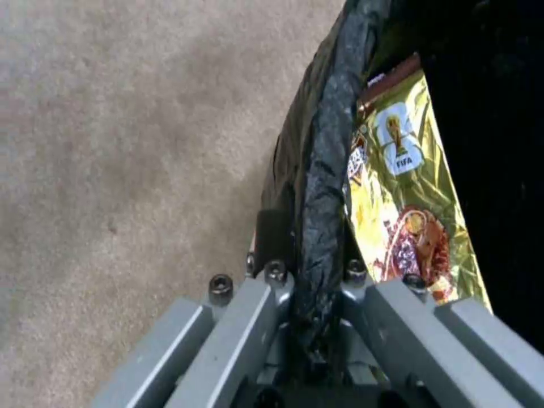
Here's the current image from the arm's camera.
Give me the depth of the spot at (208, 130). No need to be exact. 0.33m.
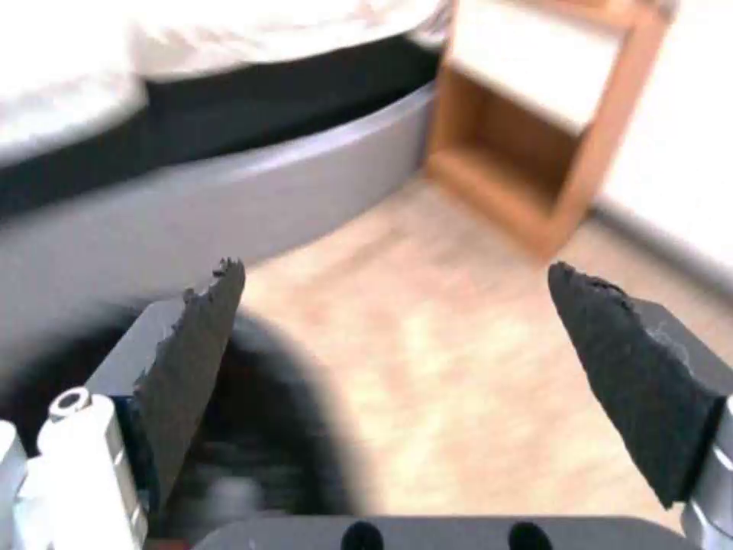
Give me the depth of the spot at (389, 172). No need to be exact. 1.02m.
